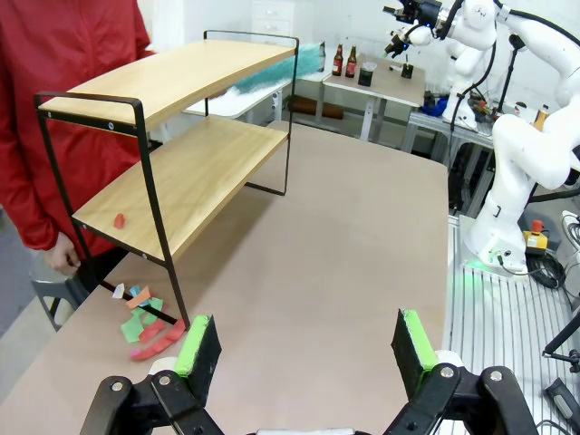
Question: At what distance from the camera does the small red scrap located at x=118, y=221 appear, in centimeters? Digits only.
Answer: 42.0

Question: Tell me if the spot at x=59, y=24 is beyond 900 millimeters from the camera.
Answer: no

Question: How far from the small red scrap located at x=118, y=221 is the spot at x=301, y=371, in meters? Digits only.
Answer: 0.340

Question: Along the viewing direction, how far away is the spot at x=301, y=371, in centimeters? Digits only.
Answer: 44.9

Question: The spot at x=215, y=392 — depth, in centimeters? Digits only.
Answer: 40.9

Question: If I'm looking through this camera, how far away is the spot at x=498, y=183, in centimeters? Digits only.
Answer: 74.4

